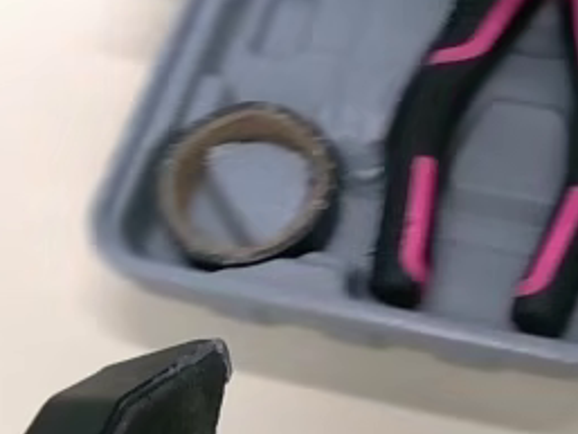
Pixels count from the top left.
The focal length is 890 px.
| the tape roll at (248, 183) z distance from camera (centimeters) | 21.1 |
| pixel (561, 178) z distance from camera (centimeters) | 19.8 |
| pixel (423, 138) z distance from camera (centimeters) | 19.9 |
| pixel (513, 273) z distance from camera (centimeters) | 19.2 |
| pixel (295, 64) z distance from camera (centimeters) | 22.9 |
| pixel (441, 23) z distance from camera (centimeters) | 21.9 |
